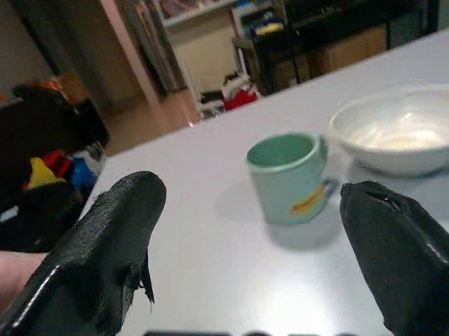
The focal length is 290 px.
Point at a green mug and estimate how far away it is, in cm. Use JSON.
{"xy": [291, 176], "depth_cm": 29.4}
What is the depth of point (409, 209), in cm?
7.2
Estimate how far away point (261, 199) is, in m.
0.341
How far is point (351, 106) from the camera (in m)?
0.389
